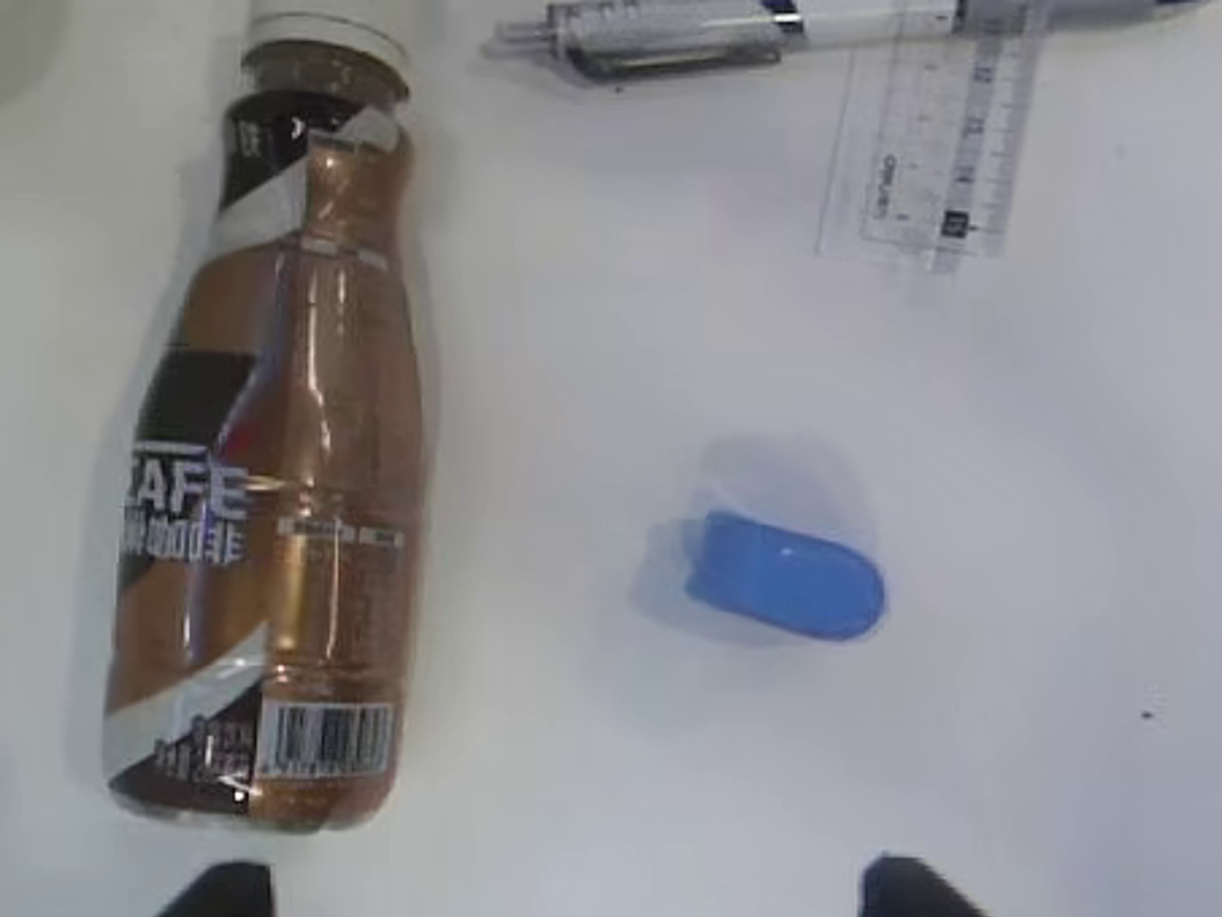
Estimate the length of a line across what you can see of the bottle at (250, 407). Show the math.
Physical span ~ 5.1 cm
Edge pixels: (148, 398), (420, 422)
Span in pixels = sqrt((420 - 148)**2 + (422 - 398)**2) = 273 px
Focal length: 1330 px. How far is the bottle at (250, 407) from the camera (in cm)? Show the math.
Depth = focal length * physical span / span in pixels = 1330 * 5.1 / 273 = 24.8 cm
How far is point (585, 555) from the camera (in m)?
0.29
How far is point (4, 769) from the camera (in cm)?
30.5
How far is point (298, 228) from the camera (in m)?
0.25
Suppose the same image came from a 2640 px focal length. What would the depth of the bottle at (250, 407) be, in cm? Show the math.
Depth = focal length * physical span / span in pixels = 2640 * 5.1 / 273 = 49.3 cm
